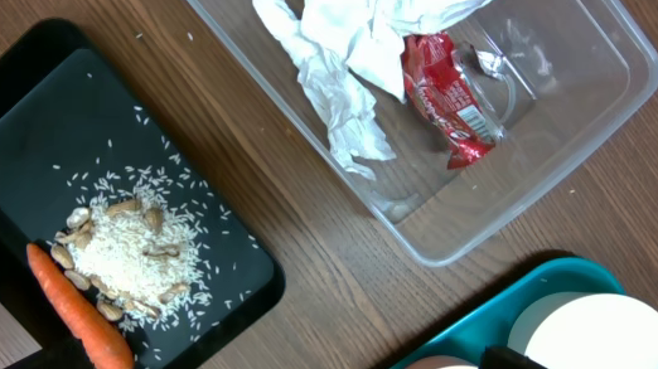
Input: Looking at this photo, which side of the red wrapper near (x=439, y=91) holds the carrot near (x=109, y=351), left or right?
Output: left
Input: If someone named the wrong side of the red wrapper near (x=439, y=91) for the carrot near (x=109, y=351) from the camera's view, which side would a correction say: left or right?
Output: left
Input: If the image centre were the origin and the x-axis pointed left, would the black tray near (x=35, y=119)'s x value be negative or positive?
Output: positive
